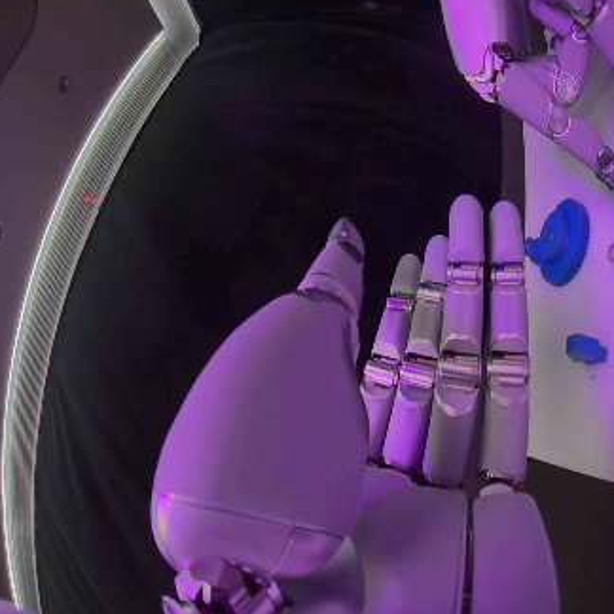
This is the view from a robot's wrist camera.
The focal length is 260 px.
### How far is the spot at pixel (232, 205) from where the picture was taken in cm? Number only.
72.4

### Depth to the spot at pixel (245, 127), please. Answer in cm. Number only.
79.6

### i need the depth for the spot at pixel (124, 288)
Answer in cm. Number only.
76.5

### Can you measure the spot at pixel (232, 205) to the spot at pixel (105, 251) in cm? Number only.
60.3

